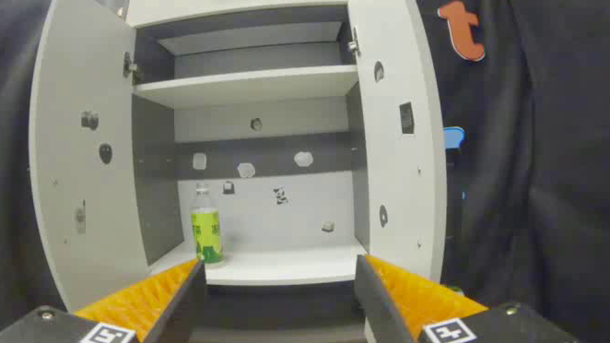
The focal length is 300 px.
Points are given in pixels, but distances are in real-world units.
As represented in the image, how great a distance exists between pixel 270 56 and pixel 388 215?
60.9cm

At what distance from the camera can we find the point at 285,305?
0.792m

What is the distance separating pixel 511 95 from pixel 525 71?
0.542 feet

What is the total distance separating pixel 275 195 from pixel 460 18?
993mm

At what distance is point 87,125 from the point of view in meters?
0.359

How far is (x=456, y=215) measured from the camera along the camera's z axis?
3.095ft

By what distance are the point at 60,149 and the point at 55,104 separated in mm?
70

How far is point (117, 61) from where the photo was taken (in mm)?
429

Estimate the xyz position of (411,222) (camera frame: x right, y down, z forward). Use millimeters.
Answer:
(133, 74, 349)

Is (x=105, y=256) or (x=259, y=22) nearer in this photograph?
(x=105, y=256)

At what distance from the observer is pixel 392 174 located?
16.50 inches

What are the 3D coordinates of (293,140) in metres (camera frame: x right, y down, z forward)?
(-0.032, -0.099, 0.830)

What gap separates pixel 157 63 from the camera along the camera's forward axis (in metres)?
0.619

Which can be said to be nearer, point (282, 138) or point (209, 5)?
point (209, 5)

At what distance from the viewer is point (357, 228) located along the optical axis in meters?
0.820

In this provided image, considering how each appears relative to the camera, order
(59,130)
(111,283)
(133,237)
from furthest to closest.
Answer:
1. (133,237)
2. (111,283)
3. (59,130)

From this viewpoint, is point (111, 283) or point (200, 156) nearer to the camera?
point (111, 283)

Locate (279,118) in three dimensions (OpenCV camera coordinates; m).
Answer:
(-0.071, -0.170, 0.823)

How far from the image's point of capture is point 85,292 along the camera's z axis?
1.012 ft

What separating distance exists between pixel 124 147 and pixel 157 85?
0.165m

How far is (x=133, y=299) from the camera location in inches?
3.91

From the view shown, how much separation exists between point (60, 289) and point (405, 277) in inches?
16.06

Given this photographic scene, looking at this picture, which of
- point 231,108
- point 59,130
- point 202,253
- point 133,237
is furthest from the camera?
point 231,108
